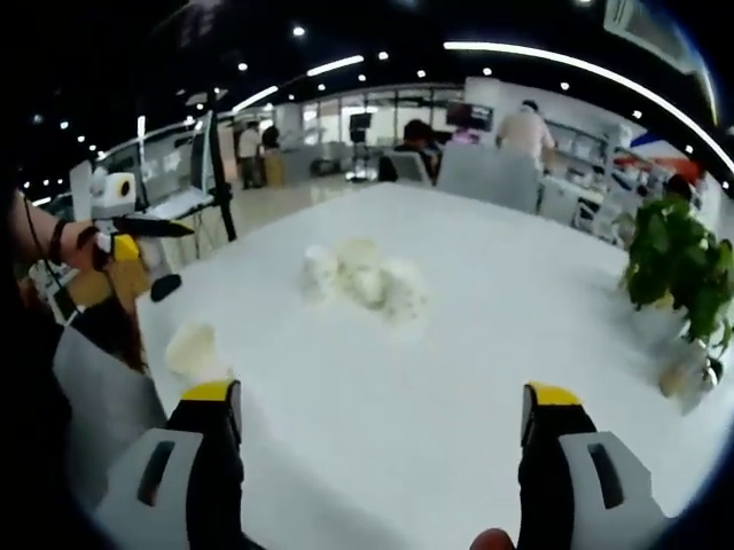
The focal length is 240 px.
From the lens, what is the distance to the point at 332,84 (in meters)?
4.51

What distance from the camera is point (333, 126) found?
522.8 centimetres

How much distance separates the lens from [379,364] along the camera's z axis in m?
0.30

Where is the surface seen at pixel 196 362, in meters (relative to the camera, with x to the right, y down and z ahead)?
(-0.178, 0.082, 0.177)

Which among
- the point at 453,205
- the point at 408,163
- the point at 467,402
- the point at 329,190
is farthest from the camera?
the point at 329,190

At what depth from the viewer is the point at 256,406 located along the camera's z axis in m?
0.24

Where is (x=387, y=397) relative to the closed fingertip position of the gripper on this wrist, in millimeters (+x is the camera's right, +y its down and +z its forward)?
(-2, 82, 131)

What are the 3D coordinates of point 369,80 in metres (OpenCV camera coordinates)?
(-0.230, -4.811, 4.460)

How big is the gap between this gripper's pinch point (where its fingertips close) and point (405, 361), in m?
0.18

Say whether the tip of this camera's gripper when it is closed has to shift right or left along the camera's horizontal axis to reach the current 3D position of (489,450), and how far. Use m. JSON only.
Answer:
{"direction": "right", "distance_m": 0.105}

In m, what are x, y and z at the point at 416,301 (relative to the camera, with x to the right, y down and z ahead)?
(0.052, 0.032, 0.336)

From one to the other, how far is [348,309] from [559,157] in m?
5.03

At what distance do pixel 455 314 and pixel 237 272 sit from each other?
18.24 inches

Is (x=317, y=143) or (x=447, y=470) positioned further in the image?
(x=317, y=143)

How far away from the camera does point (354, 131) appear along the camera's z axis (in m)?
4.18

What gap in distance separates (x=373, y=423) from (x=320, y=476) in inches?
3.30

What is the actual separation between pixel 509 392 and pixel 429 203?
780mm

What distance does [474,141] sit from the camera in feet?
8.33

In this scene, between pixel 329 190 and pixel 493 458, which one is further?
pixel 329 190

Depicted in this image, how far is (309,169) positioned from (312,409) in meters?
5.62

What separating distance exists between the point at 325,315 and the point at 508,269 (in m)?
0.40

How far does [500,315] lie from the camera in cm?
37.0

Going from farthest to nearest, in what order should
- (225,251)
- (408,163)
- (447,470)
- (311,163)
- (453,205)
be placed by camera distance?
(311,163) → (408,163) → (453,205) → (225,251) → (447,470)

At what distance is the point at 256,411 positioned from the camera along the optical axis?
0.23m

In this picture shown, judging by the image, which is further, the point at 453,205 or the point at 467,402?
the point at 453,205

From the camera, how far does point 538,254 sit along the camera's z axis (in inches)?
22.07

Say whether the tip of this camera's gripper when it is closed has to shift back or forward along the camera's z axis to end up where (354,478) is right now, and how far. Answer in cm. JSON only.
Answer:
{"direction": "forward", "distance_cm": 4.8}
